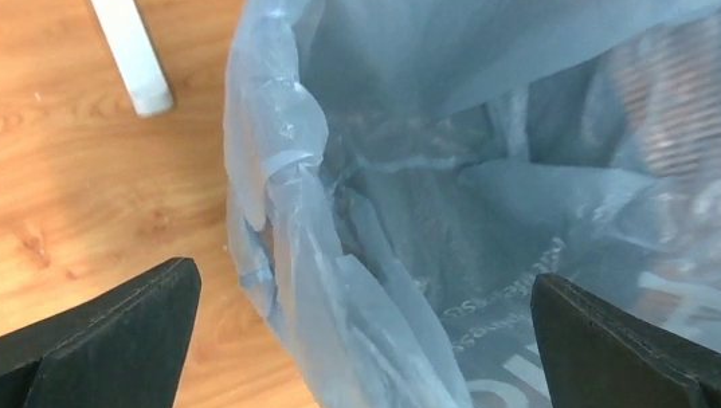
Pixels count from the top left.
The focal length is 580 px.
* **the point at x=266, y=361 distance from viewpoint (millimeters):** 473
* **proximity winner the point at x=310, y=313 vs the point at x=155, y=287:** point at x=155, y=287
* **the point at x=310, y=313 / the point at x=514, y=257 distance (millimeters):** 237
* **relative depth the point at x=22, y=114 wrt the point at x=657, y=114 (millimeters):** 141
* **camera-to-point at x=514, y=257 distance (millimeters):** 394
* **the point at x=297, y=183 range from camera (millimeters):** 182
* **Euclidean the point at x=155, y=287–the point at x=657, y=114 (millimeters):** 275
